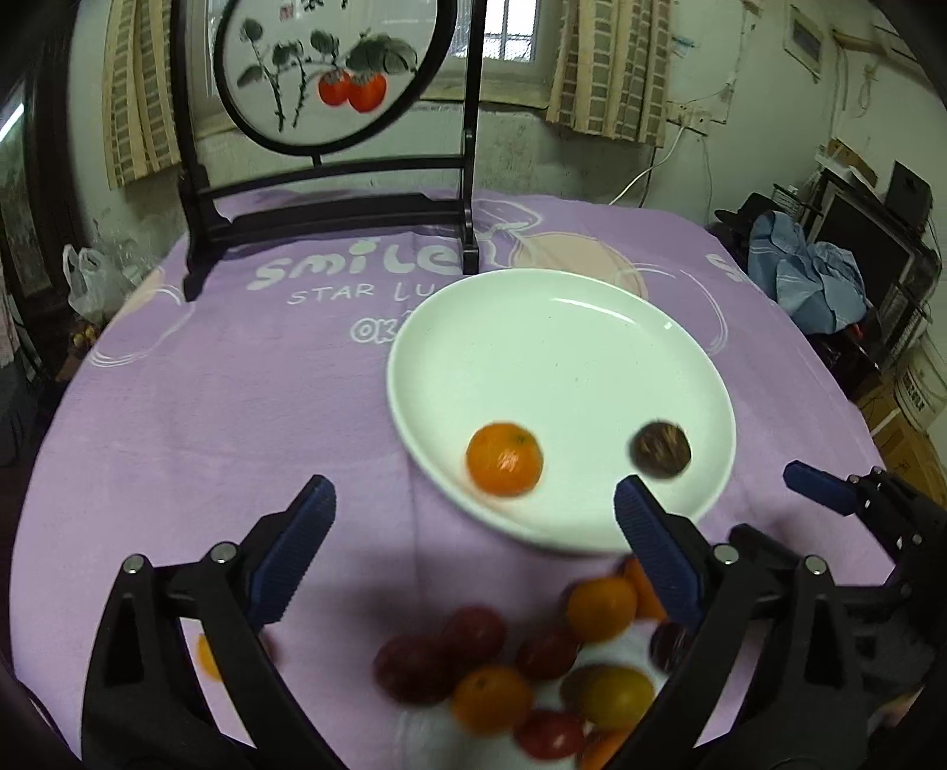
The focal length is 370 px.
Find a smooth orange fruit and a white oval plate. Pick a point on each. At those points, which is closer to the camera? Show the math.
Smooth orange fruit: at (504, 458), depth ~ 18.6 cm
White oval plate: at (567, 356), depth ~ 29.1 cm
Compare the depths: 18.6 < 29.1
Answer: smooth orange fruit
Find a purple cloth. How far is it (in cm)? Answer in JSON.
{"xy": [202, 413], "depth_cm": 22.4}
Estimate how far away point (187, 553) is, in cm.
15.4
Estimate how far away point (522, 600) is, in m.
0.17
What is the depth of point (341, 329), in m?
0.29
